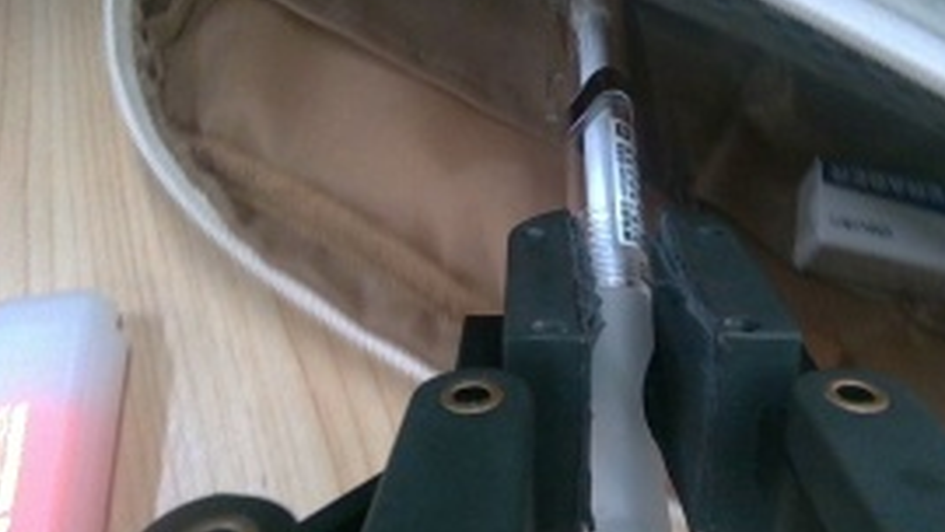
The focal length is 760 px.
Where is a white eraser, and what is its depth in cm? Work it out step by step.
Location: (901, 236)
Edges: (890, 290), (914, 180)
Size in pixels = √((914 - 890)² + (290 - 180)²) = 113 px
Actual size ≈ 2.0 cm
Distance = focal length × actual size / size in pixels = 760 × 2.0 / 113 = 13.5 cm
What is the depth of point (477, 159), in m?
0.148
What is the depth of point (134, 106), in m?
0.152
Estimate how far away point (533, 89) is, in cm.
15.3
